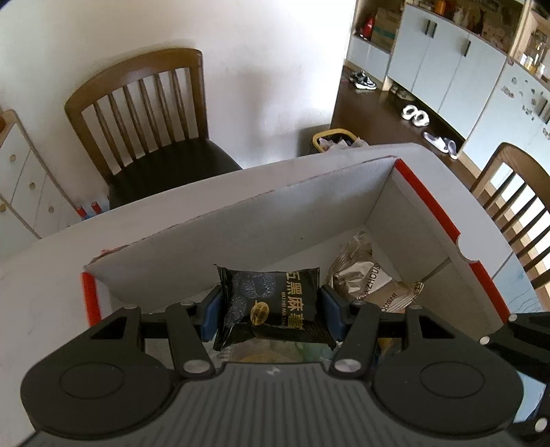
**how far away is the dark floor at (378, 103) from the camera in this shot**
The dark floor at (378, 103) sits about 199.0 cm away.

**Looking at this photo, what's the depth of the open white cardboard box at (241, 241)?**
Estimated at 20.8 cm.

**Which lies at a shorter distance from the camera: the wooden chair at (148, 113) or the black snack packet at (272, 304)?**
The black snack packet sits closer.

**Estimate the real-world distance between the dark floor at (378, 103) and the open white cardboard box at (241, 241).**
Estimated: 233.5 cm.

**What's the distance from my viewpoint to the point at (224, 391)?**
Estimated at 5.0 cm.

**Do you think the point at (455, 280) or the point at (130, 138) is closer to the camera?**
The point at (455, 280) is in front.

